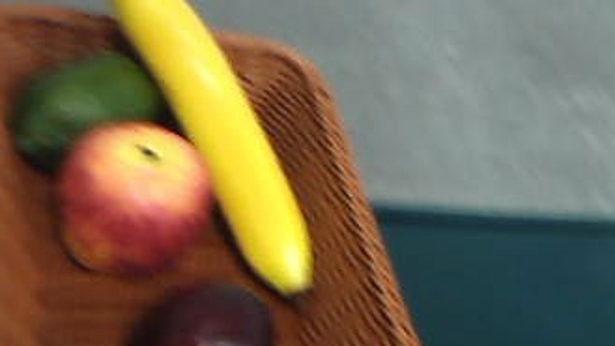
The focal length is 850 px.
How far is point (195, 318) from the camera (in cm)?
35.4
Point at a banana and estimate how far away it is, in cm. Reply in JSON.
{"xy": [169, 32], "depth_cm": 43.3}
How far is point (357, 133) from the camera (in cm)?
58.9
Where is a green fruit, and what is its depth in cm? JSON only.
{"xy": [81, 96], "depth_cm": 41.7}
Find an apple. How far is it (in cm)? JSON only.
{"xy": [135, 186], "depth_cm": 37.8}
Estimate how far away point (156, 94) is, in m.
0.448
